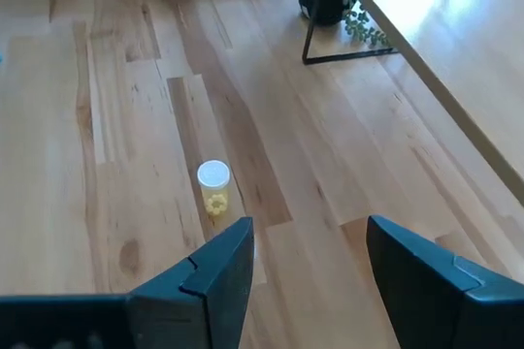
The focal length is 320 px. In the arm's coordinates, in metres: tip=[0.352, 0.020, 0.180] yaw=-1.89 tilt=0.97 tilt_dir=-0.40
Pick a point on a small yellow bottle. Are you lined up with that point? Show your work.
Small yellow bottle: pixel (213, 171)
Spot straight below the gripper: (272, 323)
Offset right in the image ≈ -0.057 m
Offset up in the image ≈ 0.106 m
Image right, in the arm's axes = (cos(yaw), sin(yaw)) = (cos(-1.89), sin(-1.89)) = (-0.314, -0.949)
Image up, in the arm's axes = (-sin(yaw), cos(yaw)) = (0.949, -0.314)
Move = offset right · image right + offset up · image up = -0.057 · (-0.314, -0.949) + 0.106 · (0.949, -0.314) = (0.118, 0.021) m
Target = tip + move = (0.352, 0.020) + (0.118, 0.021) = (0.470, 0.041) m
Length of the move = √(0.118² + 0.021²) = 0.120 m
Lined up (within 0.02 m)? 0.120 ≥ 0.02, so no
